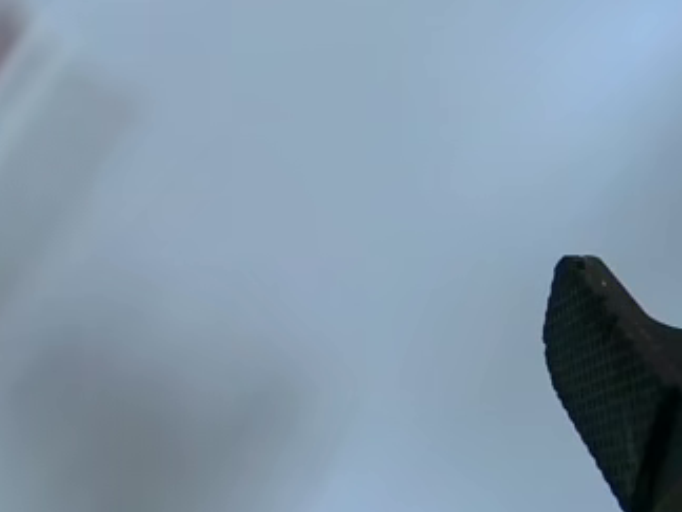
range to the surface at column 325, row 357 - 44 centimeters
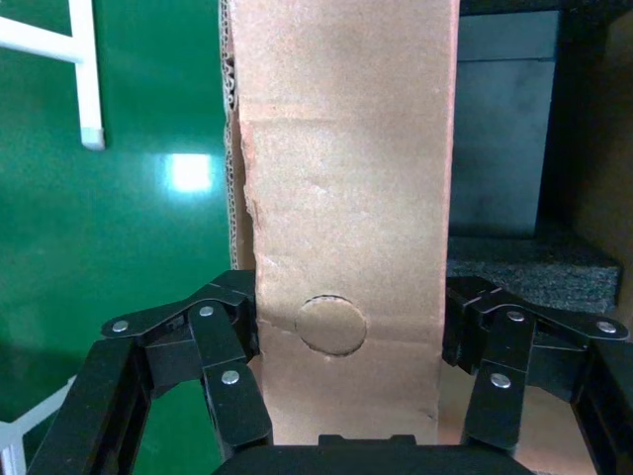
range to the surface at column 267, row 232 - 12 centimeters
